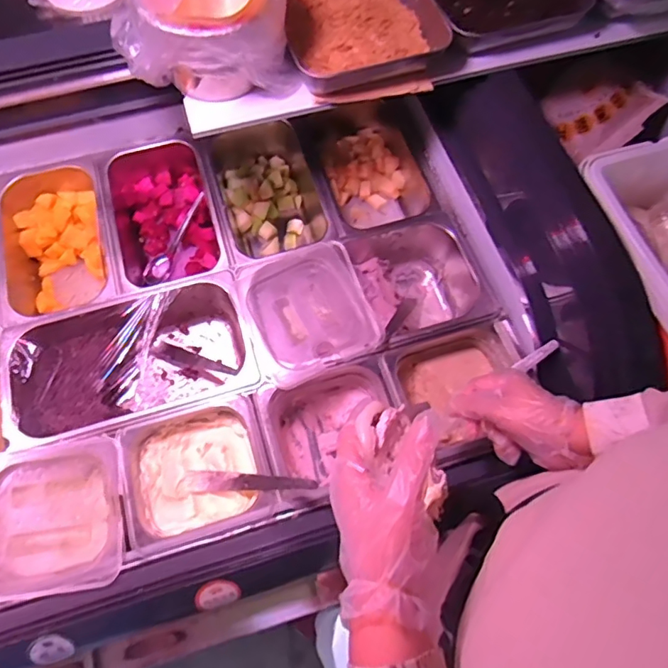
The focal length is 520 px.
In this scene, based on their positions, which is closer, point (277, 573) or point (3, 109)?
point (277, 573)

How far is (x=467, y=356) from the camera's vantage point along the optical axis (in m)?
0.762

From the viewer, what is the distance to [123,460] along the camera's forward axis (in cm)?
62.5

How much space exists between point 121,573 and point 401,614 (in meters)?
0.376

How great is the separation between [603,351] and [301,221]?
478mm

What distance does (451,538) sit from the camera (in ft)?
1.655

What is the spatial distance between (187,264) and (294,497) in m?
0.402

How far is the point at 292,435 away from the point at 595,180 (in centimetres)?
51.3

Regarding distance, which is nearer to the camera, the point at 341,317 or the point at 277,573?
the point at 277,573

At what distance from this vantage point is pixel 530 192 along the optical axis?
667 mm

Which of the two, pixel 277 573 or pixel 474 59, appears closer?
pixel 277 573

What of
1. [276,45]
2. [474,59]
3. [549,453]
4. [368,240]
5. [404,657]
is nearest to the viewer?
[404,657]

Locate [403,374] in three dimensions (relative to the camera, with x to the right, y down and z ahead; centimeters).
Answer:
(9.7, 5.5, 75.7)

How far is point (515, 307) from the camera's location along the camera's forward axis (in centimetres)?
73.5

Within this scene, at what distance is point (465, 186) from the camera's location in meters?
0.751

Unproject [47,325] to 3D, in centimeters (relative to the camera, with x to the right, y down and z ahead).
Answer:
(-39.7, -1.3, 68.4)

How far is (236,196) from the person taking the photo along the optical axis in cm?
84.0

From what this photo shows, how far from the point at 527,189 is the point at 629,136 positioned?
0.344 m

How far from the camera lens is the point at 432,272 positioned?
85.3 cm

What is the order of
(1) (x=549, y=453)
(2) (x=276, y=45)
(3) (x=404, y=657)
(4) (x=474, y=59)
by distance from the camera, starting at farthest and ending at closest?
1. (4) (x=474, y=59)
2. (2) (x=276, y=45)
3. (1) (x=549, y=453)
4. (3) (x=404, y=657)

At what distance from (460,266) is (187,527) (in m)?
0.545

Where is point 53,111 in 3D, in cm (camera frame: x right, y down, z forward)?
(-43.8, -34.9, 75.4)

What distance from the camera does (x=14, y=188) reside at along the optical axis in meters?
0.758
